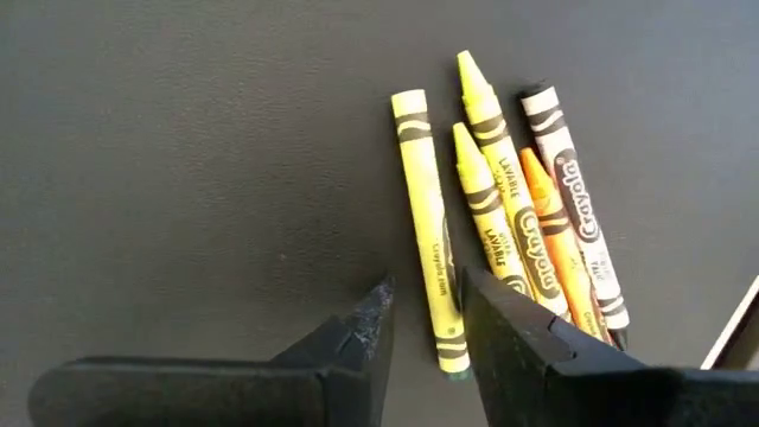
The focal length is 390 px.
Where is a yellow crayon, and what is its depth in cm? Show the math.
Position in the image: (428, 237)
Edge pixels: (406, 92), (458, 376)
Apparent size = √((458 - 406)² + (376 - 92)²) = 289 px
Real size ≈ 8.0 cm
Distance = focal length · real size / apparent size = 390 · 8.0 / 289 = 10.8 cm
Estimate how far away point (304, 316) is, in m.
0.104
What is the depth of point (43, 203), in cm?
8.5
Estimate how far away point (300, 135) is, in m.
0.096
